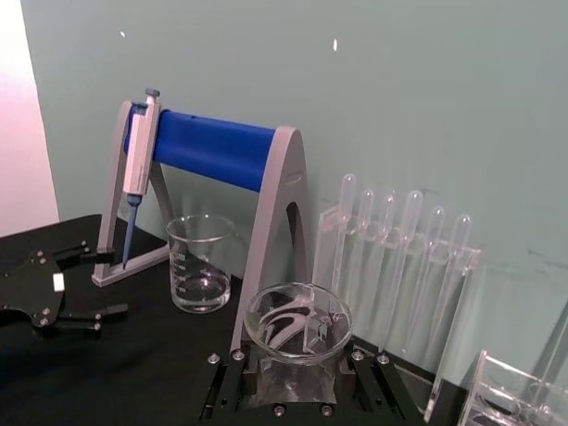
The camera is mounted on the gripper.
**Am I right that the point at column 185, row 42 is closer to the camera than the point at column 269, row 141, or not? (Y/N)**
N

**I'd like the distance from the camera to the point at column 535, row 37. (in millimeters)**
302 millimetres

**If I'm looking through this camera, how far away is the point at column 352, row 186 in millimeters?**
379 millimetres

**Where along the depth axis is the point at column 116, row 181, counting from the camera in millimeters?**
510 millimetres

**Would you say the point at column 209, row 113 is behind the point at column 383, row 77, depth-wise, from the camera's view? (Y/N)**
Y

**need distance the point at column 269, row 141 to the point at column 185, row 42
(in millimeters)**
275 millimetres

